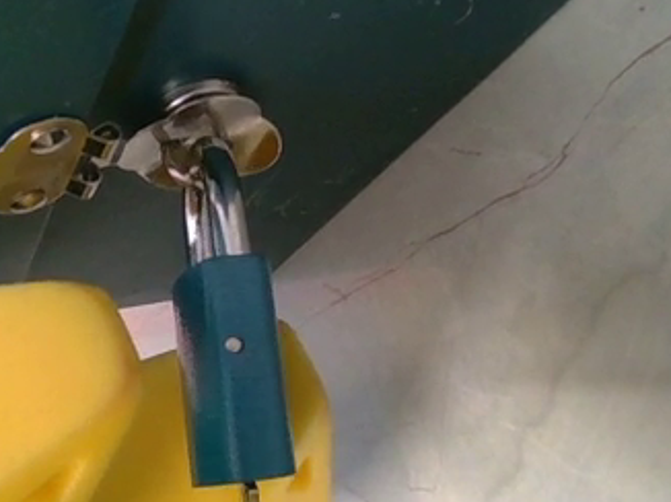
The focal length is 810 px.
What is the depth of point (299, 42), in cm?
9.3
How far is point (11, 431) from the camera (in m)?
0.071
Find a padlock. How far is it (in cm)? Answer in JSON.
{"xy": [241, 441], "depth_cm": 8.3}
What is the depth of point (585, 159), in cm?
10.4
